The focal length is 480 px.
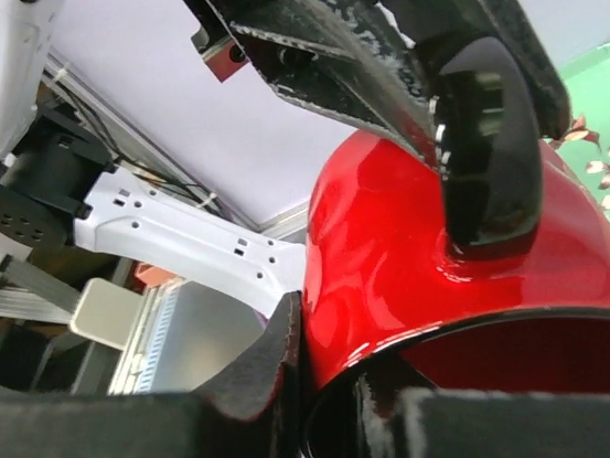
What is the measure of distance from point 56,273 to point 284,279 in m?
2.252

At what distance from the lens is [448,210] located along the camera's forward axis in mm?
84

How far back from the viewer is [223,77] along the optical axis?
151 millimetres

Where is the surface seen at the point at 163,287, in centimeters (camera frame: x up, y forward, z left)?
(-11.4, 93.9, 27.4)

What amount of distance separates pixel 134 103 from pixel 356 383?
2.227 ft

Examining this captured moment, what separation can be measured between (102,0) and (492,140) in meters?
0.620

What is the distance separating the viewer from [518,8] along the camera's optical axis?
86mm

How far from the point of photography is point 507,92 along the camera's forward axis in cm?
7.7

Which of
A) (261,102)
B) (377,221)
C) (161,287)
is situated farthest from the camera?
(161,287)

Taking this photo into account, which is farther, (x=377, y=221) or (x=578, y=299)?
(x=377, y=221)

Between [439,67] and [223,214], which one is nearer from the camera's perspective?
[439,67]

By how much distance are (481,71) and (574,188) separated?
0.153ft

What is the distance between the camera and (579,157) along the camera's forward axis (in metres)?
0.505

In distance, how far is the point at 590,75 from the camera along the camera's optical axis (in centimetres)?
56.6

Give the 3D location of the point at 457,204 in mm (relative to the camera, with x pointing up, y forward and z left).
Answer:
(4, 83, -27)

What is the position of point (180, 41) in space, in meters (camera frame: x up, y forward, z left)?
(0.232, 0.605, 0.153)

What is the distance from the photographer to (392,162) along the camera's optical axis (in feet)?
0.408

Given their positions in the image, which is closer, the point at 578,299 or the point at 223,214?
the point at 578,299

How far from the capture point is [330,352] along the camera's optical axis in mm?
96

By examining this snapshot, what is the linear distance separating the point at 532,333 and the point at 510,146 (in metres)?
0.084

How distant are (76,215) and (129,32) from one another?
0.324m

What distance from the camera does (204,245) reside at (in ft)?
1.329

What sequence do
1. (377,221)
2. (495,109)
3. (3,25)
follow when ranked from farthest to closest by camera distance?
(3,25) → (377,221) → (495,109)
